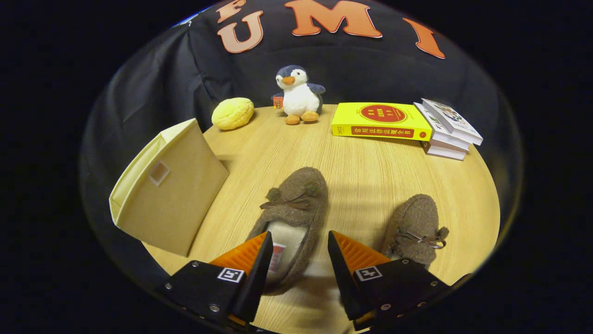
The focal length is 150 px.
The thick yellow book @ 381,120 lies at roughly 0.325 meters from the camera.
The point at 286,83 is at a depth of 0.386 meters.
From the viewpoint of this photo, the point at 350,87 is 0.526 meters away.
